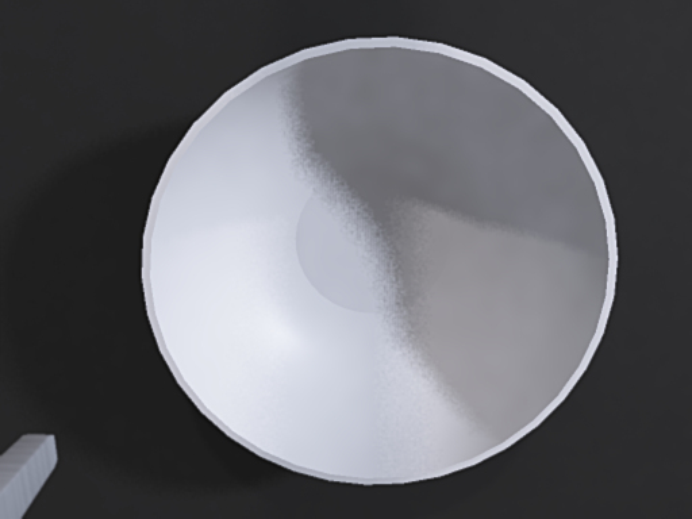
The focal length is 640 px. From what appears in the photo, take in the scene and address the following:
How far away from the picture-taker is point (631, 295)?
0.306 metres

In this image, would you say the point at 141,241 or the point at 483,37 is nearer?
the point at 483,37

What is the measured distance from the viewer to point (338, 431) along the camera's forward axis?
28.4 cm

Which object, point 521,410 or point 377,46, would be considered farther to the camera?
point 521,410

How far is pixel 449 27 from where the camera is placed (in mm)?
268

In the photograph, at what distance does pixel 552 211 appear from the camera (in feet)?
0.854

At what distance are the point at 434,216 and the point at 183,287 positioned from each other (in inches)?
4.48

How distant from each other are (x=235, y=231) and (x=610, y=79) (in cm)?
17.3

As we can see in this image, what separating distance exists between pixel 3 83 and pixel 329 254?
0.158 meters

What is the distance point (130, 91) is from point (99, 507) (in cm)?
22.0

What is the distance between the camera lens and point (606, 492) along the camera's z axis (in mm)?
342

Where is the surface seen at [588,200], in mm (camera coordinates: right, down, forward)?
(89, -22, 237)

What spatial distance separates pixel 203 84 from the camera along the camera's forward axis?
0.275 meters

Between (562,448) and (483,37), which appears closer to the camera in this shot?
(483,37)

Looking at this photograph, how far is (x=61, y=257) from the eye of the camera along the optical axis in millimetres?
300

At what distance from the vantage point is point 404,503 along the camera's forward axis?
344mm

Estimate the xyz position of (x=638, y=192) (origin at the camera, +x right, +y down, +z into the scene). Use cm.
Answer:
(13.2, -3.0, 29.0)
